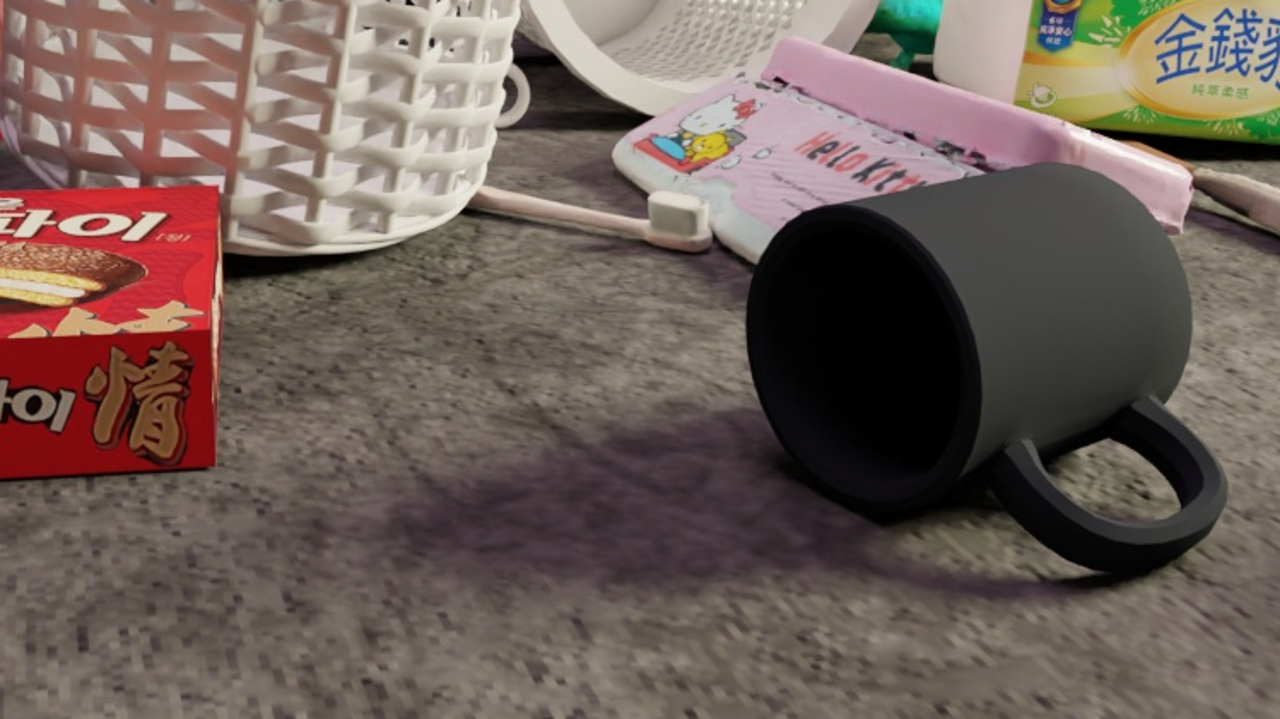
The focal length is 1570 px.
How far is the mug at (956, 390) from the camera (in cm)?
36.6
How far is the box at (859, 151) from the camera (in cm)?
59.0
